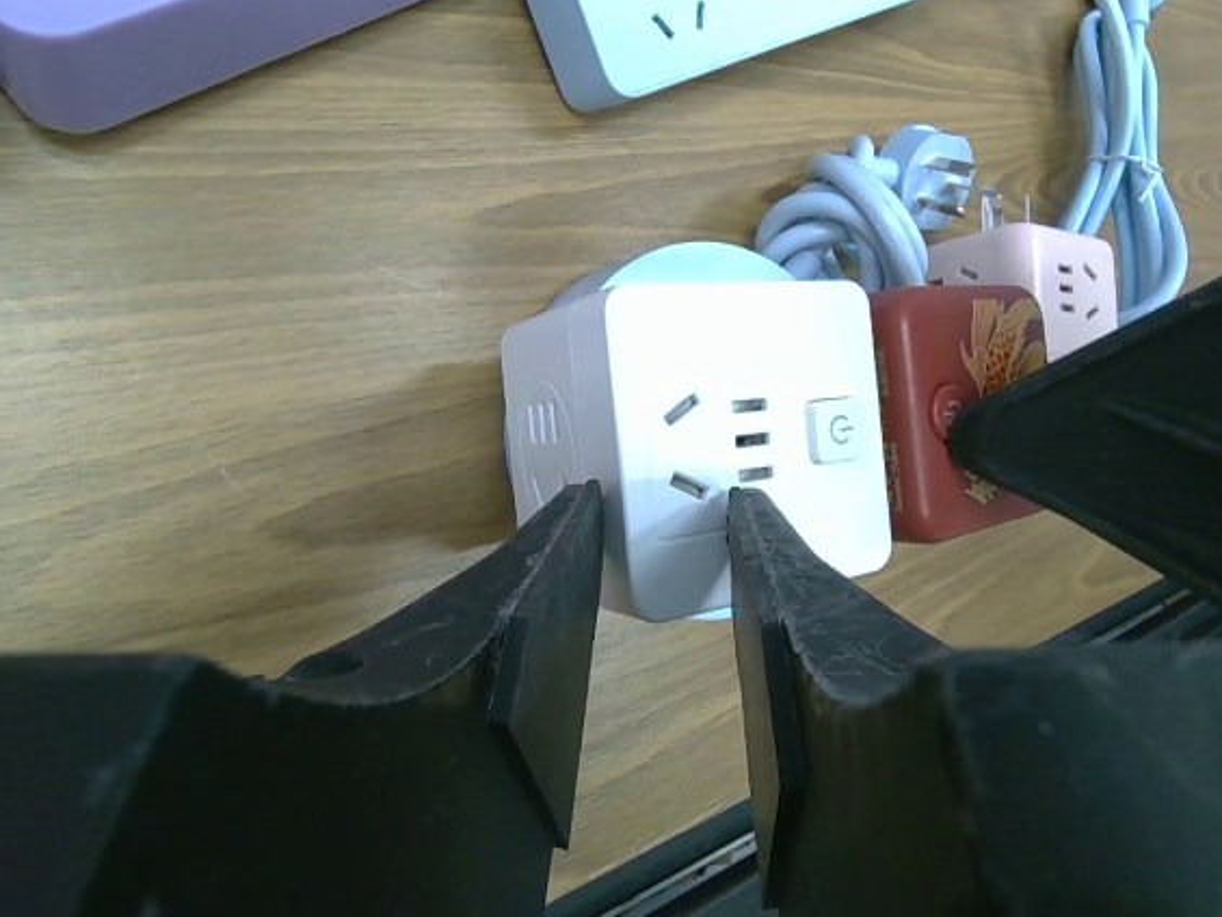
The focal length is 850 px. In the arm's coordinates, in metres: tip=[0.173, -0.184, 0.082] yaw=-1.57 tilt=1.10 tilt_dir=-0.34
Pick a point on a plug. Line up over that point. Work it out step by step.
Plug: pixel (665, 392)
Where the gripper would land: (664, 502)
Gap right in the picture ≈ -0.003 m
Gap up in the picture ≈ 0.019 m
Picture right, in the arm's axes = (cos(yaw), sin(yaw)) = (cos(-1.57), sin(-1.57)) = (0.001, -1.000)
Picture up, in the arm's axes = (-sin(yaw), cos(yaw)) = (1.000, 0.001)
Move = gap right · picture right + gap up · picture up = -0.003 · (0.001, -1.000) + 0.019 · (1.000, 0.001) = (0.019, 0.003) m
Goal = tip + move = (0.173, -0.184) + (0.019, 0.003) = (0.192, -0.181) m
Length of the move = √(0.019² + 0.003²) = 0.019 m
Lined up before the move (within 0.02 m)? 0.019 < 0.02, so yes
